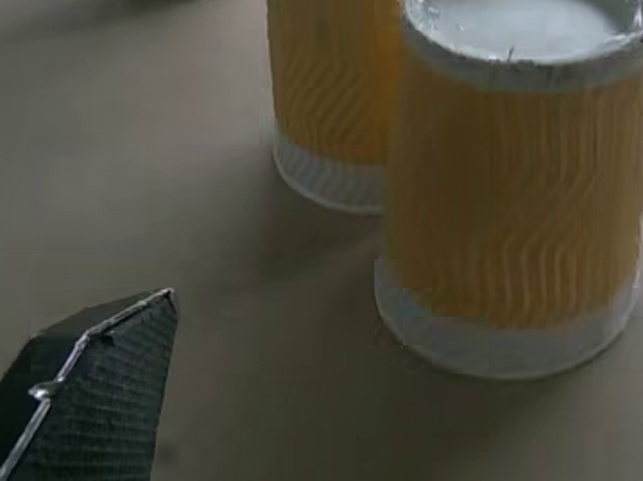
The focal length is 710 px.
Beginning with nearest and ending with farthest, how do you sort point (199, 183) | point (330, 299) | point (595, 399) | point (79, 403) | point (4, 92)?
point (79, 403) < point (595, 399) < point (330, 299) < point (199, 183) < point (4, 92)

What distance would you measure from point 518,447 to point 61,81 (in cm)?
24.0

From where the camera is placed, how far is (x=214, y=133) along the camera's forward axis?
26.4 cm

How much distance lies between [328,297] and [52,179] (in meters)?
0.119

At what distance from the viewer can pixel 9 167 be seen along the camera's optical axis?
0.265 meters

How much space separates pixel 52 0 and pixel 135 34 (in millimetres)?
66

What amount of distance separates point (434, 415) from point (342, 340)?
0.033m

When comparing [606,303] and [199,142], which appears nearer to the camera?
[606,303]

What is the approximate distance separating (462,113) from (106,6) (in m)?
0.260

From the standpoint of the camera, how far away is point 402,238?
17.6 cm

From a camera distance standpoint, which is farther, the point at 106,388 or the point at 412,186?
the point at 412,186

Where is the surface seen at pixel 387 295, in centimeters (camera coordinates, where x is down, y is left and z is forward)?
(1.5, -1.8, 19.0)

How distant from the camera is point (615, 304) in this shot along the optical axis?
17.0cm

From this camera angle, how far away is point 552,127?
137 millimetres

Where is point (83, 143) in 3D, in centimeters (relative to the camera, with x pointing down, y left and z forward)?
(-3.6, 8.8, 27.0)

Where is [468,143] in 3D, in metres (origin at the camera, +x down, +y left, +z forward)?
(-0.020, -0.030, 0.144)

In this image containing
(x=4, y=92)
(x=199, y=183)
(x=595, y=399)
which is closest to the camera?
(x=595, y=399)

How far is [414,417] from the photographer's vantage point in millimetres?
168

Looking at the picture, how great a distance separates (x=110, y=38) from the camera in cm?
32.5

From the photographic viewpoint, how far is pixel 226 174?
0.804ft

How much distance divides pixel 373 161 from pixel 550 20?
8.4 cm

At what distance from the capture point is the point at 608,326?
0.172m

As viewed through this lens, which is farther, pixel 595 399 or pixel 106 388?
pixel 595 399
